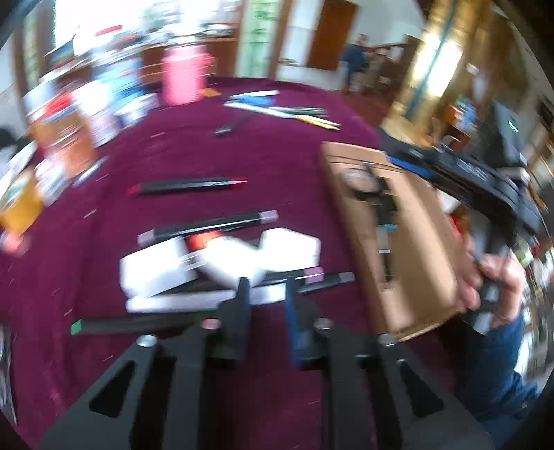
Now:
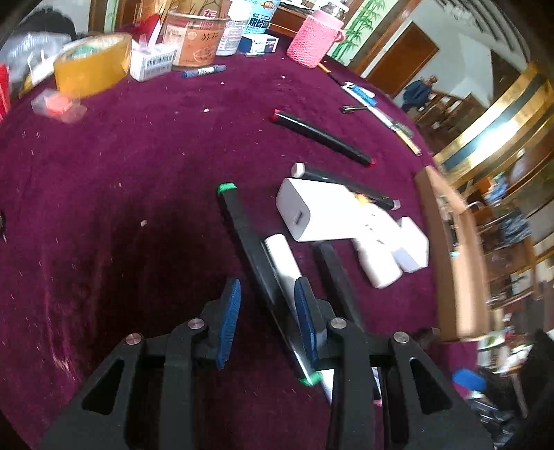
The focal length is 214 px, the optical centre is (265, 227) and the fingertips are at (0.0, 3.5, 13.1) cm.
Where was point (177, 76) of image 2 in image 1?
[73, 188]
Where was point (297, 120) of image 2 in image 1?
[158, 182]
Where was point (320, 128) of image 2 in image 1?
[185, 175]
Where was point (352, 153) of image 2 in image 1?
[211, 186]
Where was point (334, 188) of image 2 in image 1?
[161, 247]
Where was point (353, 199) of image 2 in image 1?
[181, 248]
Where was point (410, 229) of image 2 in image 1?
[277, 241]
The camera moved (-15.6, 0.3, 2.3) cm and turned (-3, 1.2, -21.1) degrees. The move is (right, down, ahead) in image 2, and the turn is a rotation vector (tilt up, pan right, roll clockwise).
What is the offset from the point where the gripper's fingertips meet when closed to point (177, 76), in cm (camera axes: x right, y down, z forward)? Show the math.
In image 1: (73, 188)
Lens distortion: too large to triangulate
Depth by eye ~ 20.0 cm
Right of the camera ~ -11.0 cm
Down from the camera ~ -18.8 cm
From the fingertips = (right, down, depth) - fingertips = (-11.0, -18.8, 20.0) - (0.0, 3.5, 13.1) = (-11.0, -22.3, 6.9) cm
Between the fingers? no
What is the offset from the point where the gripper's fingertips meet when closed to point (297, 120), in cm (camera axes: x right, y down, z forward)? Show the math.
In image 1: (158, 182)
Lens distortion: too large to triangulate
Depth by eye ~ 21.7 cm
Right of the camera ~ 3.5 cm
Down from the camera ~ -12.0 cm
From the fingertips = (right, down, depth) - fingertips = (3.5, -12.0, 21.7) - (0.0, 3.5, 13.1) = (3.5, -15.5, 8.6) cm
Between the fingers? no
